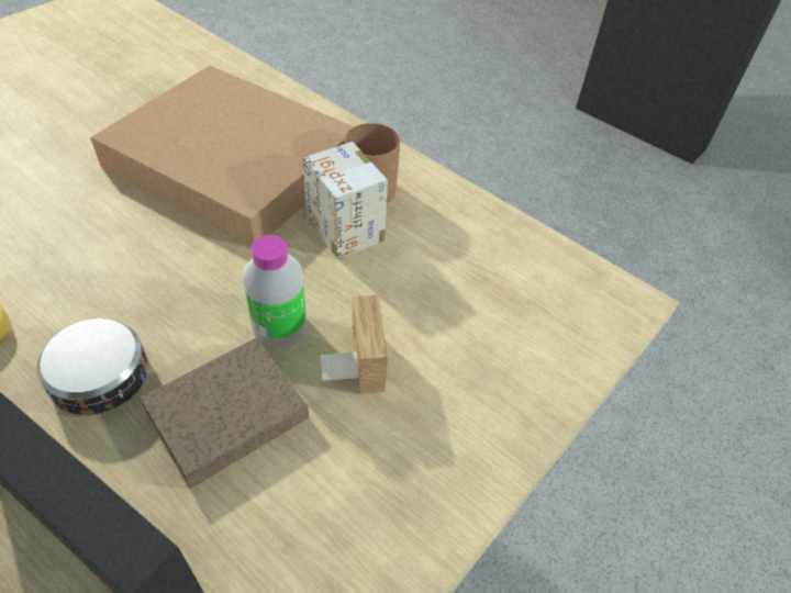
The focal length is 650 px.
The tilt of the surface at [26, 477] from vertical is 90 deg.
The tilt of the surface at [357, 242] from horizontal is 90 deg.
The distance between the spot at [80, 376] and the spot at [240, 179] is 10.6 in.
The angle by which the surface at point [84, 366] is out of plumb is 90 deg.
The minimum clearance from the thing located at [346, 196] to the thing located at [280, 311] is 3.1 in.
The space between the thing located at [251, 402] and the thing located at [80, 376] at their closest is 0.7 in.
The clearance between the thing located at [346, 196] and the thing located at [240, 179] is 0.7 in.
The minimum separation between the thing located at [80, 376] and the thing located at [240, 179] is 6.3 in.
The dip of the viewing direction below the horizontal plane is 49 deg.
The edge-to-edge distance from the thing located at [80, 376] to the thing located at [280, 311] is 3.8 in.
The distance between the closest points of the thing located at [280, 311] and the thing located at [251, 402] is 0.3 in.
